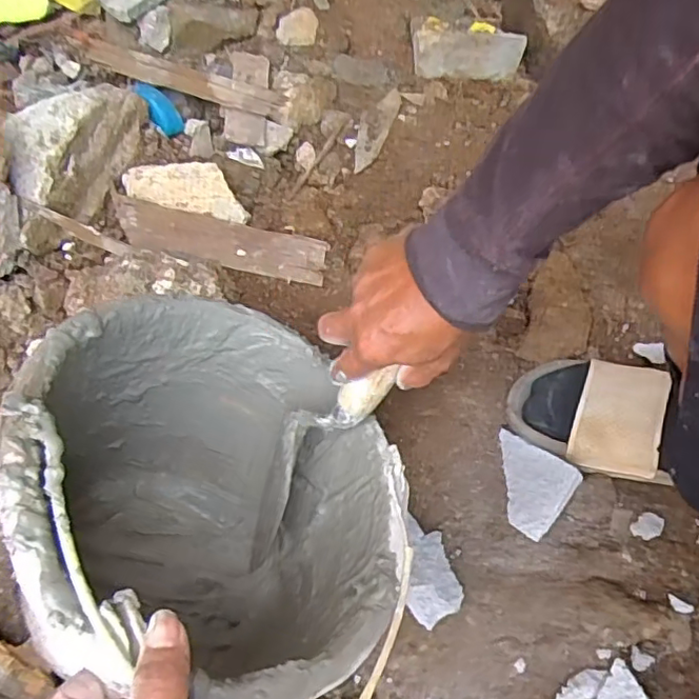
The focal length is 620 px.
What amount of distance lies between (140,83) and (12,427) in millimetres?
457

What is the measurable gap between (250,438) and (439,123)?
43.2 centimetres

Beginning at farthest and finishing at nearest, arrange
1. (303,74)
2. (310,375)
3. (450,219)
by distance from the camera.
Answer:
(303,74), (310,375), (450,219)

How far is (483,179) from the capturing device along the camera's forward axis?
32.5 cm

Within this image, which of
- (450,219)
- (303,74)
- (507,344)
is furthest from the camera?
(303,74)

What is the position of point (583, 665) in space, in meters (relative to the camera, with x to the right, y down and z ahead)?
(0.193, 0.261, 0.510)

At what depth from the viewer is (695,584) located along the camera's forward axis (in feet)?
1.732

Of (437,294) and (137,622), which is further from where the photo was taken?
(437,294)

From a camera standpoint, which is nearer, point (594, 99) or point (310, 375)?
point (594, 99)

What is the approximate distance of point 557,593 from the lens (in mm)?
535

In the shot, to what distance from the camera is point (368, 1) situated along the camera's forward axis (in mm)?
784

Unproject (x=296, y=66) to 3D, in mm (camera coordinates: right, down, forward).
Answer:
(-63, -333, 728)

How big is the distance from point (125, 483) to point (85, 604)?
263 mm

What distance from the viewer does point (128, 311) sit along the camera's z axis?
0.446 metres

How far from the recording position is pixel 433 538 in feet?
1.807

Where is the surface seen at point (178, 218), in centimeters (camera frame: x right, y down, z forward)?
(-17.1, -13.1, 61.8)

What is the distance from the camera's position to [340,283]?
0.648 metres

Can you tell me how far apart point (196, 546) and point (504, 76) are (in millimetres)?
656

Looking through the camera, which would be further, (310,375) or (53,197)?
(53,197)

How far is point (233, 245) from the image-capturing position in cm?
62.8

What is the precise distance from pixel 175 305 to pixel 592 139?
12.44 inches

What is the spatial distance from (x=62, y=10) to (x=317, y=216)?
350mm

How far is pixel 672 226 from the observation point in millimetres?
263
